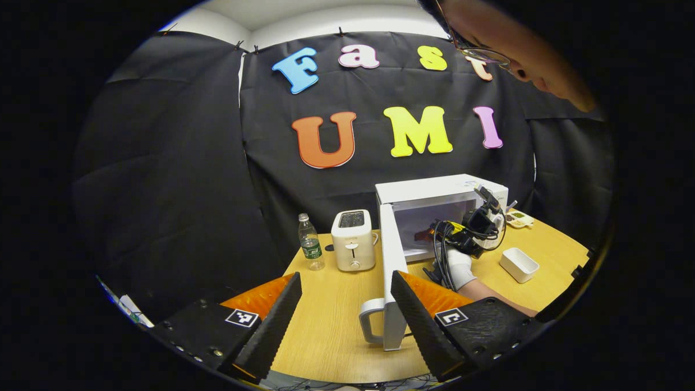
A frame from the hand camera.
Input: Estimate how far from the lens the point at (378, 120) is.
1: 81.0 cm 2: 158.6 cm 3: 310.5 cm 4: 41.4 cm
Output: 1
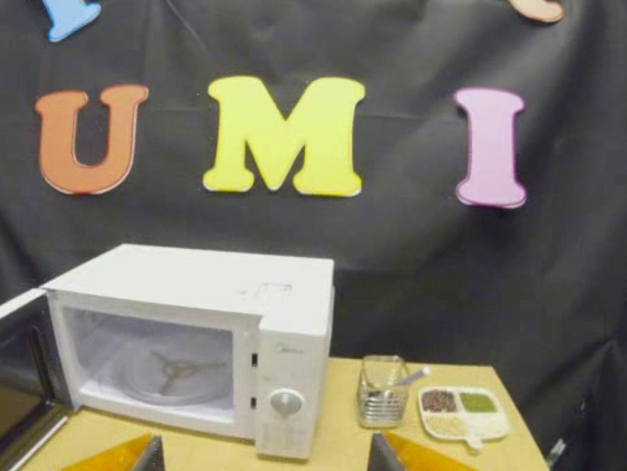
Input: Estimate how far from the lens the point at (568, 67) is.
1: 54.6 cm 2: 84.5 cm
Output: 2
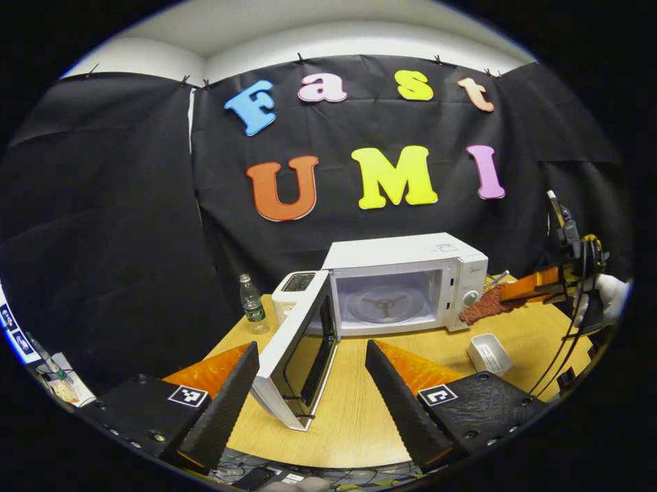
Input: Estimate how far from the lens the point at (190, 275) is.
1: 46.8 cm 2: 79.4 cm
Output: 2
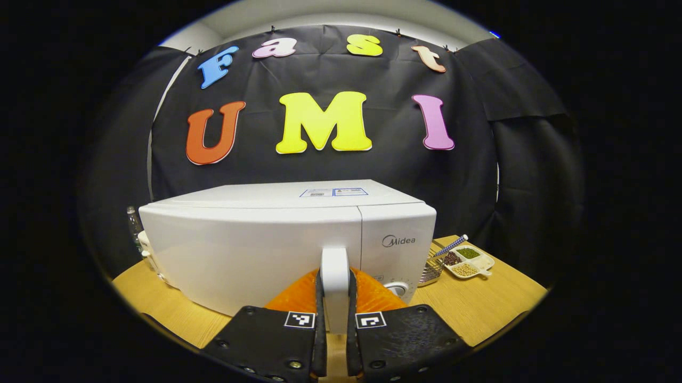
Input: Estimate how far from the lens the door handle located at (334, 276) is.
1: 11.3 cm 2: 17.6 cm
Output: 1
